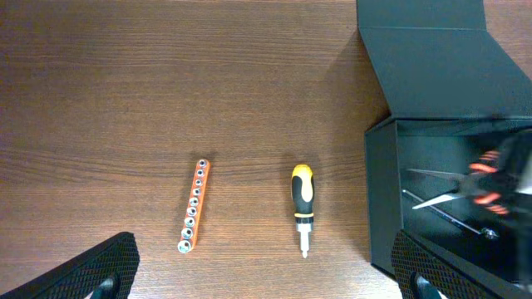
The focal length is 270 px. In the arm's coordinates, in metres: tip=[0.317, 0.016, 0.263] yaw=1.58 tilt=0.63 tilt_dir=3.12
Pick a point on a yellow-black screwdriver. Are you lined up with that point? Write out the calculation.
Yellow-black screwdriver: pixel (302, 174)
Spot straight below the gripper: (261, 210)
Gap right in the picture ≈ 0.051 m
Gap up in the picture ≈ 0.048 m
Picture right, in the arm's axes = (cos(yaw), sin(yaw)) = (cos(1.58), sin(1.58)) = (-0.009, 1.000)
Picture up, in the arm's axes = (-sin(yaw), cos(yaw)) = (-1.000, -0.009)
Move = gap right * picture right + gap up * picture up = 0.051 * (-0.009, 1.000) + 0.048 * (-1.000, -0.009) = (-0.048, 0.051) m
Target = tip + move = (0.317, 0.016) + (-0.048, 0.051) = (0.269, 0.067) m
Distance to move = sqrt((-0.048)^2 + 0.051^2) = 0.070 m
Lined up (within 0.02 m)? 0.070 >= 0.02, so no
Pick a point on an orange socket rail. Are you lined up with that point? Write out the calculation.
Orange socket rail: pixel (196, 198)
Spot straight below the gripper: (261, 210)
Gap right in the picture ≈ -0.084 m
Gap up in the picture ≈ 0.015 m
Picture right, in the arm's axes = (cos(yaw), sin(yaw)) = (cos(1.58), sin(1.58)) = (-0.009, 1.000)
Picture up, in the arm's axes = (-sin(yaw), cos(yaw)) = (-1.000, -0.009)
Move = gap right * picture right + gap up * picture up = -0.084 * (-0.009, 1.000) + 0.015 * (-1.000, -0.009) = (-0.014, -0.084) m
Target = tip + move = (0.317, 0.016) + (-0.014, -0.084) = (0.303, -0.068) m
Distance to move = sqrt((-0.014)^2 + (-0.084)^2) = 0.085 m
Lined up (within 0.02 m)? 0.085 >= 0.02, so no
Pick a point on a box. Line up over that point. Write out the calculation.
Box: pixel (457, 86)
Spot straight below the gripper: (261, 210)
Gap right in the picture ≈ 0.245 m
Gap up in the picture ≈ 0.157 m
Picture right, in the arm's axes = (cos(yaw), sin(yaw)) = (cos(1.58), sin(1.58)) = (-0.009, 1.000)
Picture up, in the arm's axes = (-sin(yaw), cos(yaw)) = (-1.000, -0.009)
Move = gap right * picture right + gap up * picture up = 0.245 * (-0.009, 1.000) + 0.157 * (-1.000, -0.009) = (-0.159, 0.244) m
Target = tip + move = (0.317, 0.016) + (-0.159, 0.244) = (0.158, 0.260) m
Distance to move = sqrt((-0.159)^2 + 0.244^2) = 0.291 m
Lined up already (within 0.02 m)? 0.291 >= 0.02, so no
